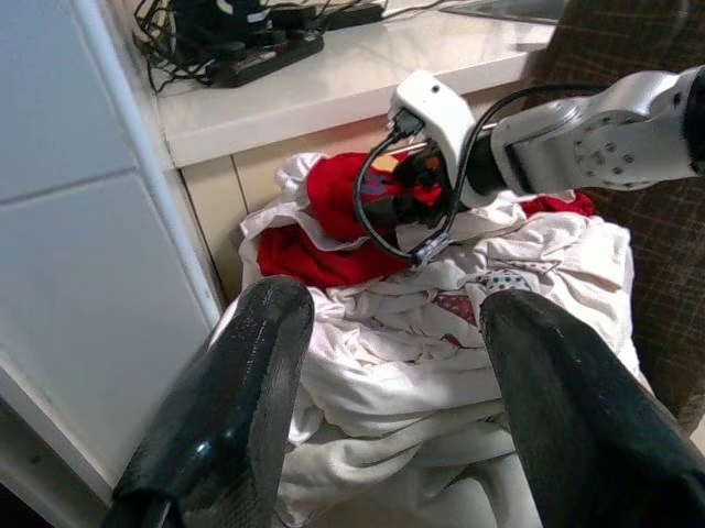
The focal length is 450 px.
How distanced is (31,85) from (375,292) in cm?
27.0

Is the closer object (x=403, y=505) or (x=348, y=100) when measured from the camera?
(x=403, y=505)

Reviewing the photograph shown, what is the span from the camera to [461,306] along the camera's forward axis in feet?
1.039

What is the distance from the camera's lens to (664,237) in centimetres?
45.9

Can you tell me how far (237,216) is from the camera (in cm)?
61.2

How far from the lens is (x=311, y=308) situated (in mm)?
104

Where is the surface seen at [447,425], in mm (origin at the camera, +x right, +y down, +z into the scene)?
(57, 102, 281)

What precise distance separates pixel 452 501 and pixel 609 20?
0.570 m

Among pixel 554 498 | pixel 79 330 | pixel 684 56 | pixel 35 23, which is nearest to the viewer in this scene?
pixel 554 498

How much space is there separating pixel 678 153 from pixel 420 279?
189 millimetres

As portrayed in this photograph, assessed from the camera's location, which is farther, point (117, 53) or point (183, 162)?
point (183, 162)

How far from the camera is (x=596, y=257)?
1.089ft

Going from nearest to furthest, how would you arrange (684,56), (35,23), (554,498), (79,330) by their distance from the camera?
(554,498), (35,23), (79,330), (684,56)

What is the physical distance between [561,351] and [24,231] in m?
0.275

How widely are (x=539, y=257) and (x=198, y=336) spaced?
253 millimetres

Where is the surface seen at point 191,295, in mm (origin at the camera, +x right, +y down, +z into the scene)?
(-116, 23, 314)

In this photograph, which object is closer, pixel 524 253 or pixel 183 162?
pixel 524 253

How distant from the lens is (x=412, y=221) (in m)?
0.356

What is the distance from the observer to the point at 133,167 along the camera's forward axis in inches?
10.00

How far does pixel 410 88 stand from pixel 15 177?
245 millimetres

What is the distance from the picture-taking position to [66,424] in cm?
31.7

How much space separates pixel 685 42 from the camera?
18.50 inches

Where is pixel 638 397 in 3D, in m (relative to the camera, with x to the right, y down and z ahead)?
(0.038, 0.018, 0.061)
